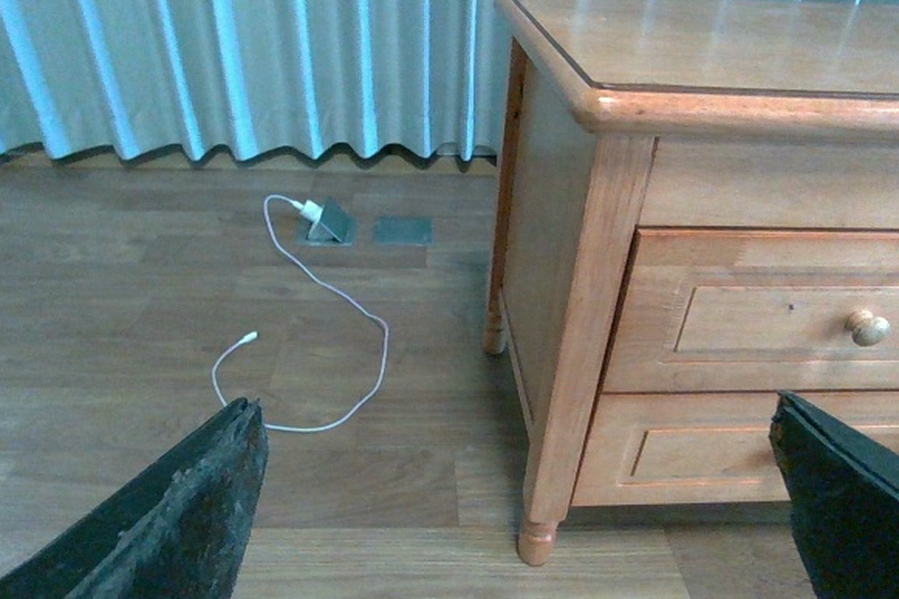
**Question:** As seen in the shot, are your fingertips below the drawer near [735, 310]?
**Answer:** yes

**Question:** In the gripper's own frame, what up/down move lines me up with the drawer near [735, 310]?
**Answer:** 170mm down

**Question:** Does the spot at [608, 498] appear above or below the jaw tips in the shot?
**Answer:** below

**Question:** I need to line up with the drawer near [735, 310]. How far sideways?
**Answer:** 208mm right

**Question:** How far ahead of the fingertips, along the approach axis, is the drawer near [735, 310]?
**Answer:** 319mm

